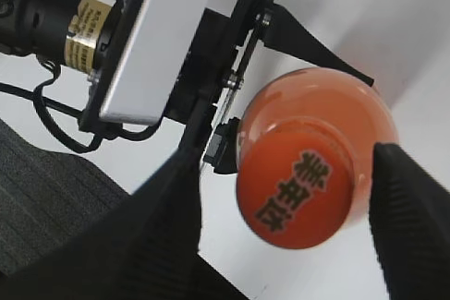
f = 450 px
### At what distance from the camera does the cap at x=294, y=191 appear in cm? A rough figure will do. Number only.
11

